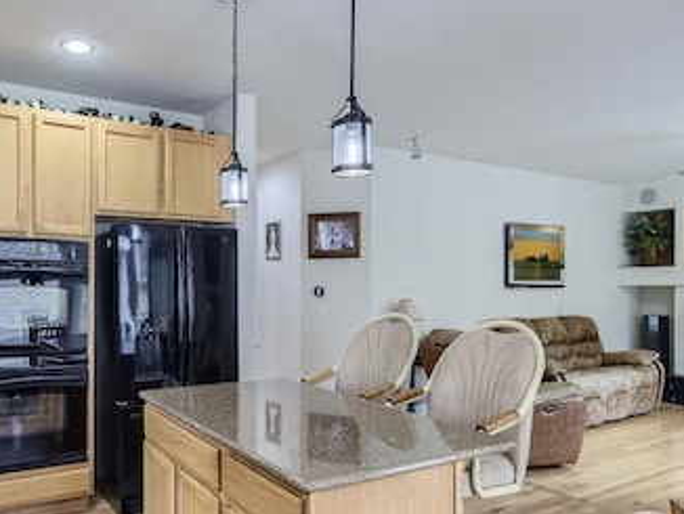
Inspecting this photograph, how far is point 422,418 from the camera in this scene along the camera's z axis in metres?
2.12

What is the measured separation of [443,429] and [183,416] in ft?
2.93

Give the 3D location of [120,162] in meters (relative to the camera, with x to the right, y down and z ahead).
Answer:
(-1.38, -0.58, 3.40)

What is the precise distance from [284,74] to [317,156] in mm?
2302

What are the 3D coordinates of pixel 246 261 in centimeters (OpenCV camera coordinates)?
(-67, 4, 389)

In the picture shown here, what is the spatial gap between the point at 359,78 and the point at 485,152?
8.99ft

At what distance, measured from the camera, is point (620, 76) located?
4.35 metres

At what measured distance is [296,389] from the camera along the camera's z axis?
2605mm

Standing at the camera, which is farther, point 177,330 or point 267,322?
point 267,322

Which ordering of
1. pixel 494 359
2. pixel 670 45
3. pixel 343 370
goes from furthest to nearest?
1. pixel 670 45
2. pixel 343 370
3. pixel 494 359

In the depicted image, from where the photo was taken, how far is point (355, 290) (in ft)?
19.3

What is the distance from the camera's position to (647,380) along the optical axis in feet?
22.0

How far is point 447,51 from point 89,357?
9.16ft

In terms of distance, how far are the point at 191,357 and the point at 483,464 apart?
6.03 ft

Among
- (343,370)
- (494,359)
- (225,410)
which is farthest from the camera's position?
(343,370)

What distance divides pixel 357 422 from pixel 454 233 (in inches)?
189

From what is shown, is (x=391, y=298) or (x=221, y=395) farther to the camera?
(x=391, y=298)

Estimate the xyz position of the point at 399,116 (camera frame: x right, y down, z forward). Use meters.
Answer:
(0.42, -1.13, 4.91)

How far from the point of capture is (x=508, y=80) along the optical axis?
427 cm

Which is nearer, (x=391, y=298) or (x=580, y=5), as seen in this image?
(x=580, y=5)

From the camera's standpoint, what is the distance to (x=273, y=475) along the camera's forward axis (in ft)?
4.93

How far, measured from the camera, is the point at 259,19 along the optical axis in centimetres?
296

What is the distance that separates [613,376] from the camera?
20.5 ft
